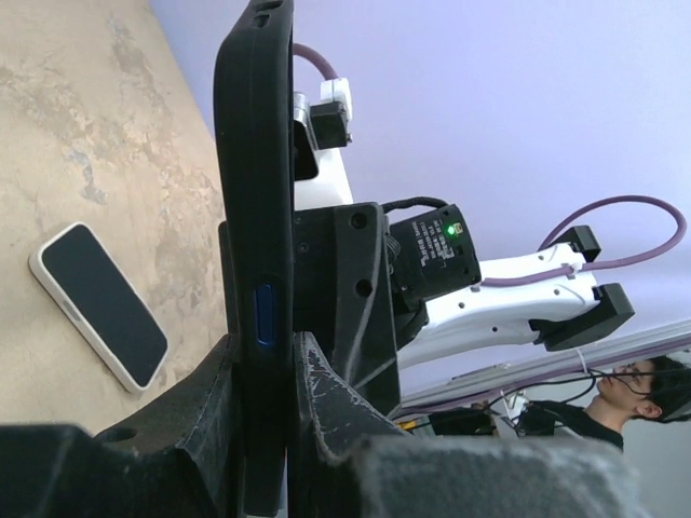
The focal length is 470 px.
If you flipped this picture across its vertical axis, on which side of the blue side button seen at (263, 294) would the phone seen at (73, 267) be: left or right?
right
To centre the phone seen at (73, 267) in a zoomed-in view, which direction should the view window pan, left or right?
left
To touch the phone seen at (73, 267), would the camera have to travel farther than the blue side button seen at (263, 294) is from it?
yes
